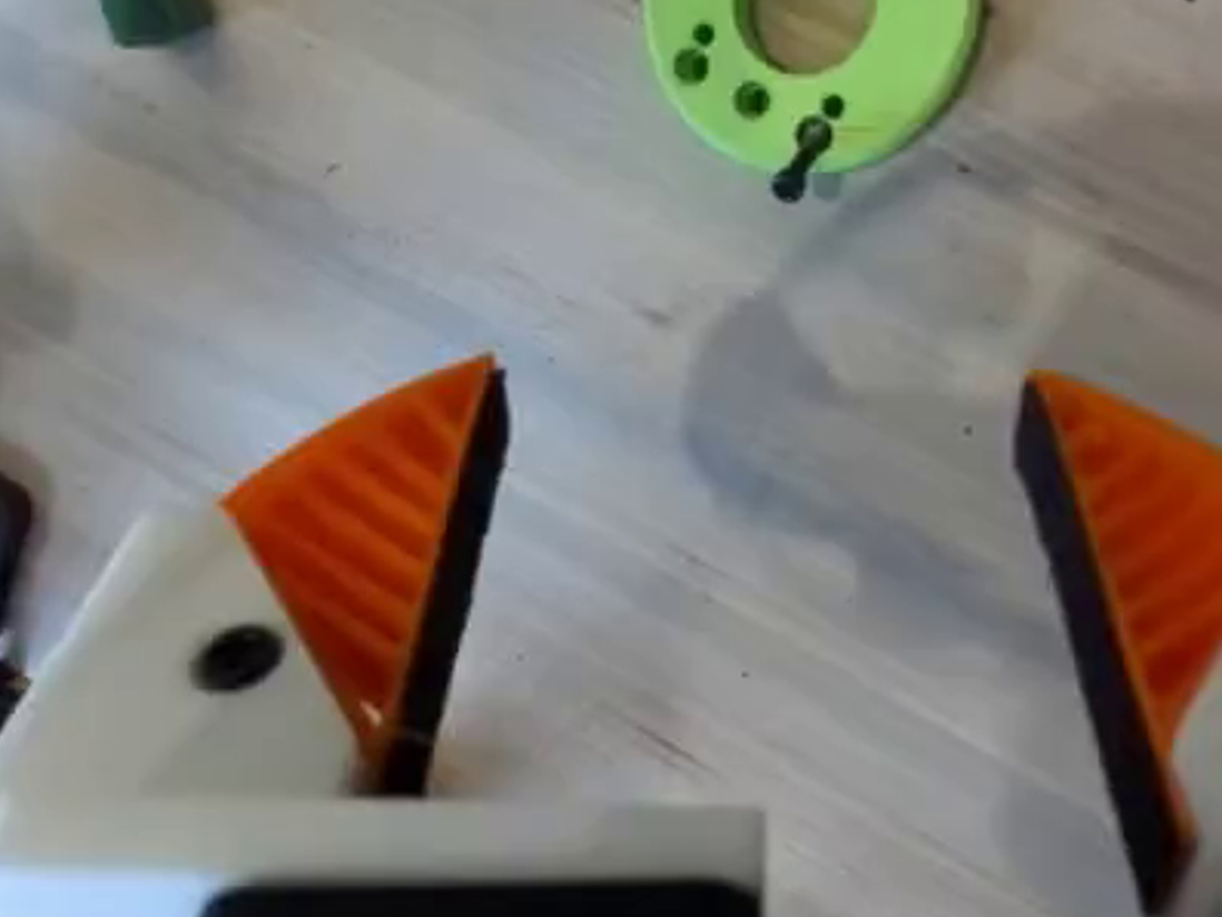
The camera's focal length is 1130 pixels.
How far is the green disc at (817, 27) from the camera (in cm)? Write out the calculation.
Physical size ≈ 9.0 cm
Edges: (641, 27), (983, 27)
Apparent size = 983 - 641 = 342 px
Depth = focal length * physical size / apparent size = 1130 * 9.0 / 342 = 29.7 cm
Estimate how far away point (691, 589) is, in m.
0.350
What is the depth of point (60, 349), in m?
0.390
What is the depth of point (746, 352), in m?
0.332
